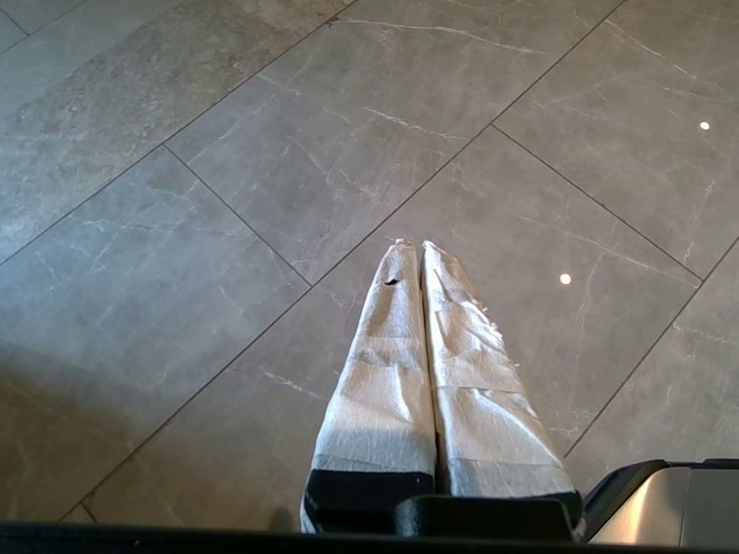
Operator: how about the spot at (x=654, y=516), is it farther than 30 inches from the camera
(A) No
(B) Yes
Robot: A
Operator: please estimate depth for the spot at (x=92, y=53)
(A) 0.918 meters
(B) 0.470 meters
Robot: A
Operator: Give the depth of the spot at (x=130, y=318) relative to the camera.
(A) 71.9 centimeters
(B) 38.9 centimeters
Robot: A
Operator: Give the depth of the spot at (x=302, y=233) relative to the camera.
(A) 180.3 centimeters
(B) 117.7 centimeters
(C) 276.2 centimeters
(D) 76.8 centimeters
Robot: D
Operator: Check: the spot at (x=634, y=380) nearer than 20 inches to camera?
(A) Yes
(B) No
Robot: B
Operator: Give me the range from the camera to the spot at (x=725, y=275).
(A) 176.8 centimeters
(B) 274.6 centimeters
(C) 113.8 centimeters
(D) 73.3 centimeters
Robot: D
